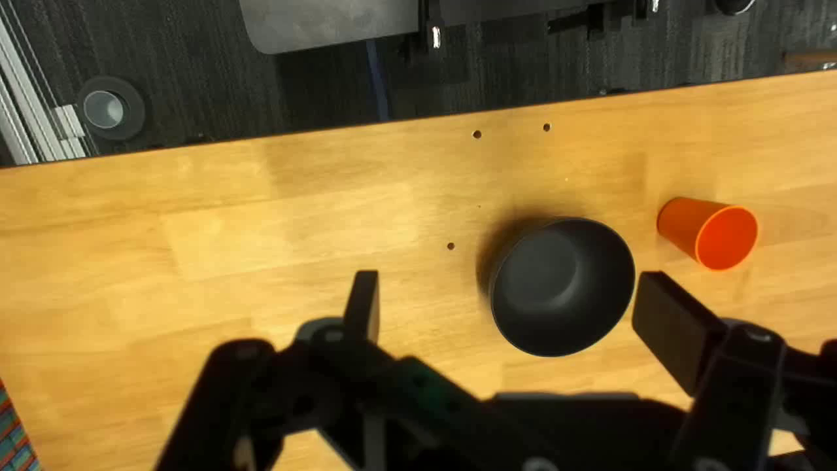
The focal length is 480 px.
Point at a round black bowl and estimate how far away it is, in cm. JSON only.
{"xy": [562, 287], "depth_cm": 60.5}
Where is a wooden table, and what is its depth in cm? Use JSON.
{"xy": [197, 262], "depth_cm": 52.7}
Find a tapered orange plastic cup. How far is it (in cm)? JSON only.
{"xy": [707, 234], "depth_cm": 59.7}
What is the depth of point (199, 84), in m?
1.17
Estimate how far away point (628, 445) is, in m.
0.08
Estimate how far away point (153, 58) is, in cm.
113.5
